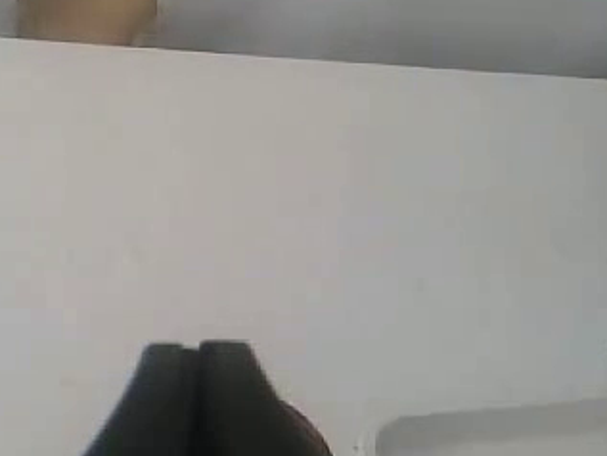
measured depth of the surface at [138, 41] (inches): 30.2
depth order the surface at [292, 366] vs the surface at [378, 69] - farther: surface at [378, 69]
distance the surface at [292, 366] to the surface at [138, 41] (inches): 16.6
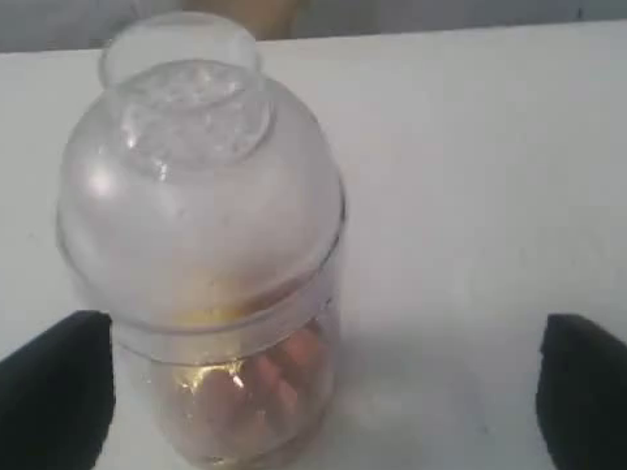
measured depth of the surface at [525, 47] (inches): 20.9
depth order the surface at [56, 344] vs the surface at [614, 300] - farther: surface at [614, 300]
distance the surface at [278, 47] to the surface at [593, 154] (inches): 10.4
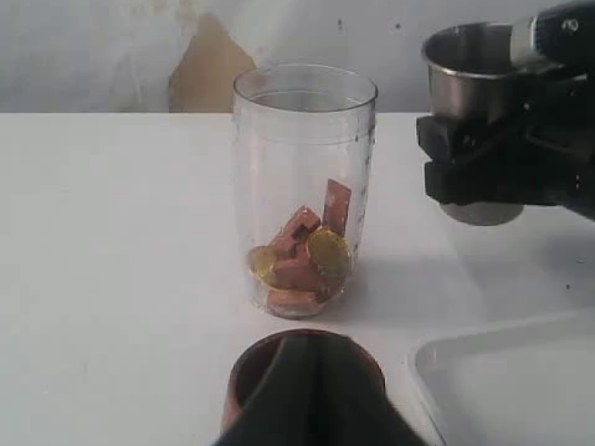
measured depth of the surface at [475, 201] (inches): 14.6
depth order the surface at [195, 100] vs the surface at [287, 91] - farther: surface at [195, 100]
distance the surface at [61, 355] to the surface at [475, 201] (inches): 10.5
